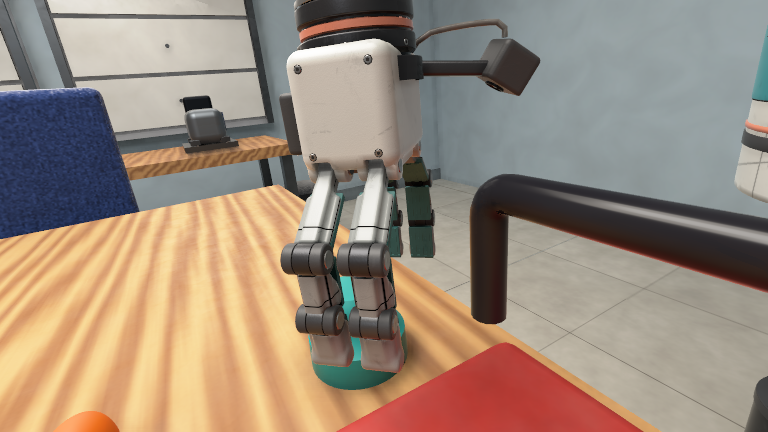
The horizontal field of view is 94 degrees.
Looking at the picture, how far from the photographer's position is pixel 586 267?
6.881ft

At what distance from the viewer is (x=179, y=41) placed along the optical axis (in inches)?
106.69

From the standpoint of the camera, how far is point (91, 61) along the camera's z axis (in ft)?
8.173

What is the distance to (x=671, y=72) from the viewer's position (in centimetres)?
220.6

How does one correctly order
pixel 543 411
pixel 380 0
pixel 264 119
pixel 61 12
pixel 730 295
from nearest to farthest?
pixel 380 0 < pixel 543 411 < pixel 730 295 < pixel 61 12 < pixel 264 119

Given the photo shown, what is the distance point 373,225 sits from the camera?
0.165 meters

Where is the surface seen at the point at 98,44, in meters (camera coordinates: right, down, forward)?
(-1.964, -1.180, 2.488)

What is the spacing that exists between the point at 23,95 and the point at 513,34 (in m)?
3.208

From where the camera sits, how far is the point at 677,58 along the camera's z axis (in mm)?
2165

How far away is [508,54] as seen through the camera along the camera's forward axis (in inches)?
7.44

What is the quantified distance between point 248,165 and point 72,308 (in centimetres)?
290.1

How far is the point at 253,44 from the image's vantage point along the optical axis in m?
2.967

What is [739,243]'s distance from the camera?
0.256ft

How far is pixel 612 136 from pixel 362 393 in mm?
2878

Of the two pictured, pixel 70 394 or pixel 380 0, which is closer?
pixel 380 0

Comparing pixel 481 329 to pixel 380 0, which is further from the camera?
pixel 481 329

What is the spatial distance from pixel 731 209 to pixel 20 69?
446.3 cm

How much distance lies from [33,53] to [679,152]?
4.294 m

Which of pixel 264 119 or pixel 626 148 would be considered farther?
pixel 264 119

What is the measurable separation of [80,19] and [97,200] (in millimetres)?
2092

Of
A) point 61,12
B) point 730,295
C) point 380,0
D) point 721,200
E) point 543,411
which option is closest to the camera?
point 380,0

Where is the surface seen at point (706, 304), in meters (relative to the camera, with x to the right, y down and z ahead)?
(1.496, 0.411, 1.679)

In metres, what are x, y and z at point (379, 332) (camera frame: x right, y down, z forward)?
(-0.002, 0.053, 0.166)
